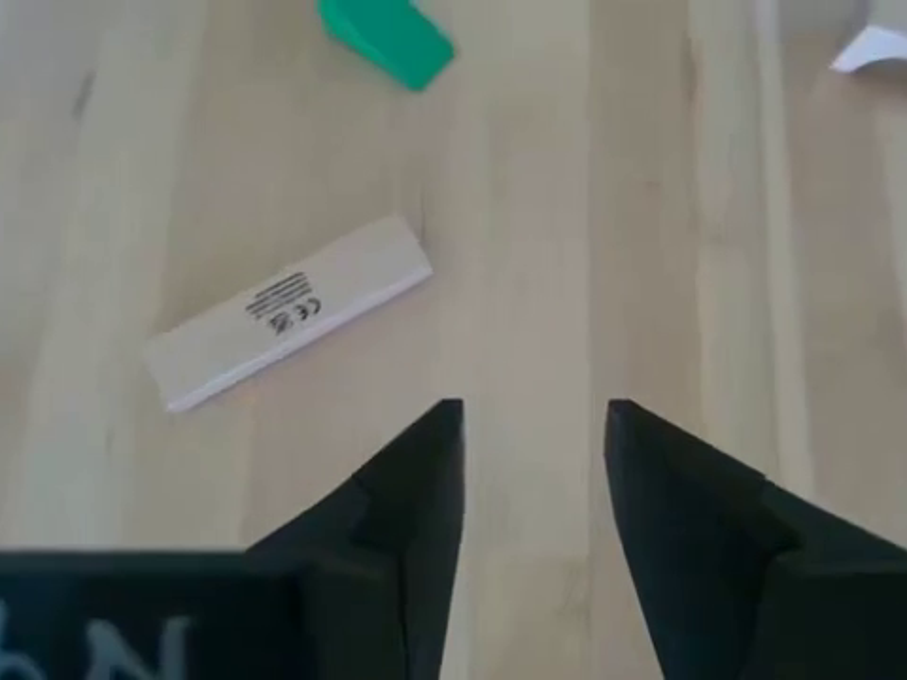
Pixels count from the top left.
If I drag the plain tan wooden block at (201,357) straight toward the green block at (382,34), which way does it move in the image, left or right?
=> Right.
If the camera pans steadily, which direction, left or right, makes the plain tan wooden block at (201,357) drop out of view soonest?
=> Right.
